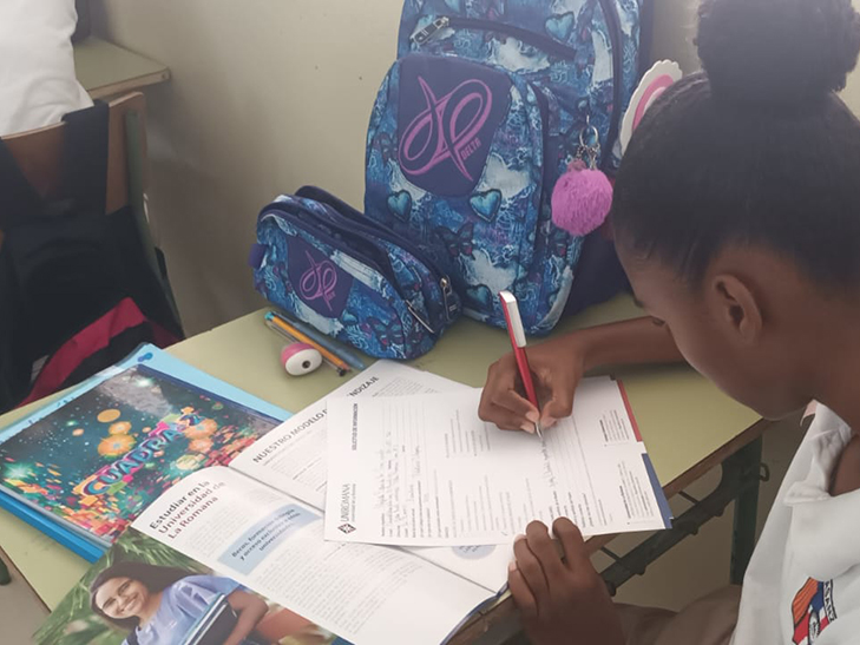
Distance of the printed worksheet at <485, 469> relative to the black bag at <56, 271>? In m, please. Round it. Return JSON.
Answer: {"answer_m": 0.77}
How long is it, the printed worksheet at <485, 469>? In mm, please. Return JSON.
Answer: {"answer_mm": 264}
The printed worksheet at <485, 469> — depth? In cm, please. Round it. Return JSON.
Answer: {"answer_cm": 100}
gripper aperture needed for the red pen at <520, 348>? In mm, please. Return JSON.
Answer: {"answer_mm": 11}
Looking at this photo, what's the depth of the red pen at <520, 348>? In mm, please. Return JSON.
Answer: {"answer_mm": 1052}
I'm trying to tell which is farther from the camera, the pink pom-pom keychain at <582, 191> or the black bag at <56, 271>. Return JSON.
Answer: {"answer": "black bag"}
